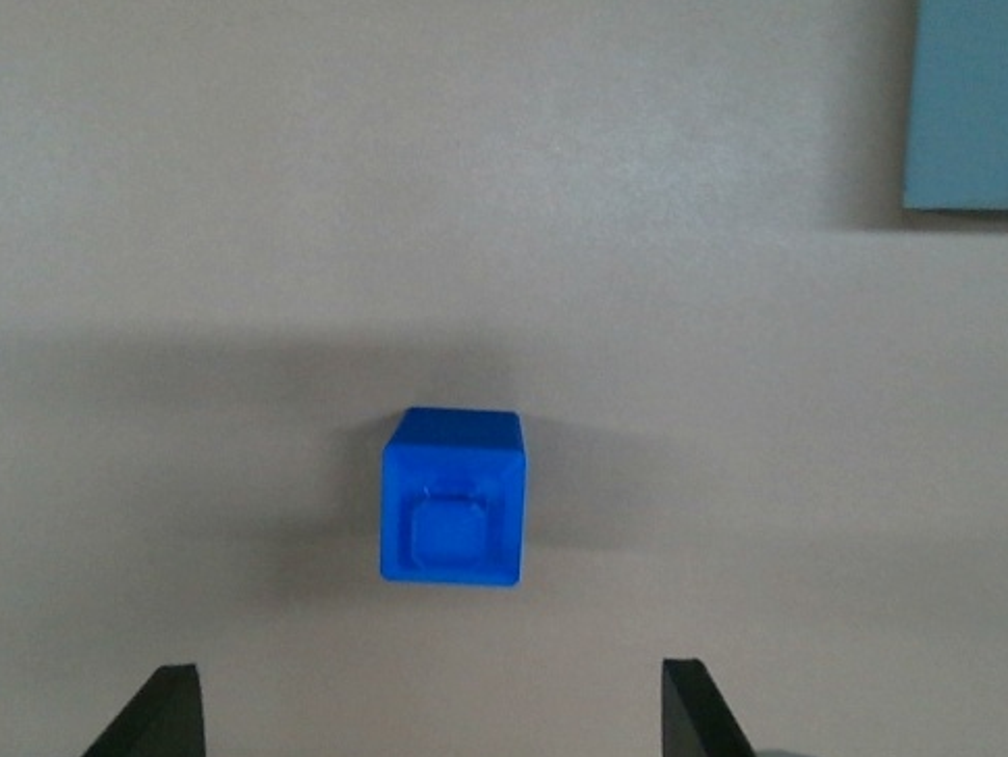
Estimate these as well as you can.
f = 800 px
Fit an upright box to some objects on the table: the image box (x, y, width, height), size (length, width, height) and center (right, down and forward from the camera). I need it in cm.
- blue cube: [380, 408, 146, 178]; [4.6, 4.4, 7.3]; [-1.6, 3.6, 28.2] cm

